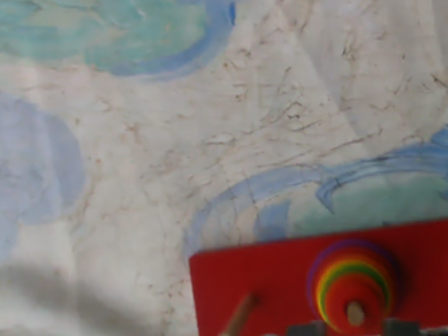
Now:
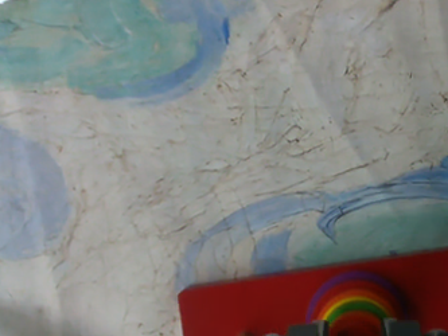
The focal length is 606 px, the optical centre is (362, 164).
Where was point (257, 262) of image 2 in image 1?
[260, 230]
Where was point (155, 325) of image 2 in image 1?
[164, 287]
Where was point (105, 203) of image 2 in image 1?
[119, 173]
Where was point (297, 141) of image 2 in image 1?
[298, 117]
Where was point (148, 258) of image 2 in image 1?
[158, 224]
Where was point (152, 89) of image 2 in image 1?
[163, 67]
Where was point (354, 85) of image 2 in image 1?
[351, 65]
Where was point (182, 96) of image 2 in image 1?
[191, 73]
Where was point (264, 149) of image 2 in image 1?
[266, 124]
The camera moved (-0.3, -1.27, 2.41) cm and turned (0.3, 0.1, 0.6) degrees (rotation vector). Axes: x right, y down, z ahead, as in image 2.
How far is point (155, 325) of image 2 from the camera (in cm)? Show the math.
Match in image 1: (164, 287)
Lens distortion: small
Without the rotation = (164, 287) rotated by (-0.3, -0.1, -0.6) degrees = (164, 292)
Shift in y = 292 − 325 = -33 px
Pixels from centre = 292 − 164 = 128 px
Depth = (focal length × move down − pixels from centre × move ahead) / shift = (606 × (-1.27) − 128 × 2.41) / (-33) = (-769.62 − 308.48) / (-33) = -1078.1 / (-33) = 32.7 cm
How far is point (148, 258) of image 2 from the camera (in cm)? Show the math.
Match in image 1: (158, 224)
Lens distortion: small
Without the rotation = (158, 224) rotated by (-0.3, -0.1, -0.6) degrees = (157, 229)
Shift in y = 229 − 258 = -29 px
Pixels from centre = 229 − 164 = 65 px
Depth = (focal length × move down − pixels from centre × move ahead) / shift = (606 × (-1.27) − 65 × 2.41) / (-29) = (-769.62 − 156.65) / (-29) = -926.27 / (-29) = 31.9 cm
